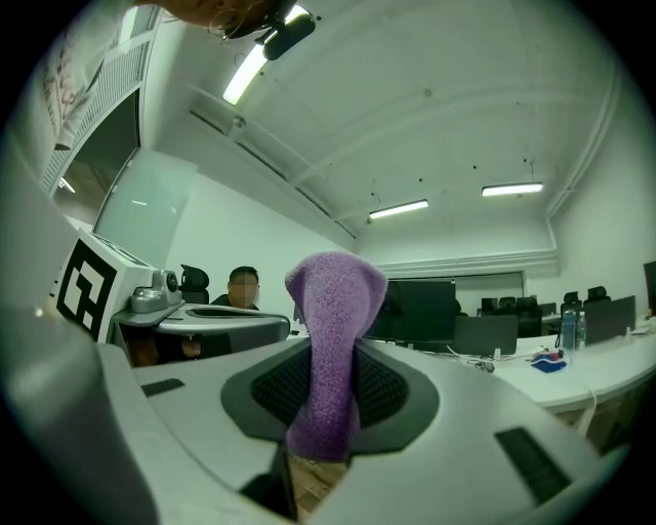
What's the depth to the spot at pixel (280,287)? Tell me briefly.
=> Roughly 271 centimeters.
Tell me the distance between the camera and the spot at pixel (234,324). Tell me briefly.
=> 10 centimeters from the camera.
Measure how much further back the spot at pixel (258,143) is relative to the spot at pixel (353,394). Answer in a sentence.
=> It's 230 centimeters deeper.
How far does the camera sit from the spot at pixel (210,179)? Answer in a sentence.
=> The depth is 193 centimeters.
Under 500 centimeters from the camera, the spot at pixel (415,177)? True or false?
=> True
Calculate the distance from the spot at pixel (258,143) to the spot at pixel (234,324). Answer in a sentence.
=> That's roughly 355 centimeters.
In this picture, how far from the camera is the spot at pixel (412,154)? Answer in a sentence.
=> The depth is 210 centimeters.
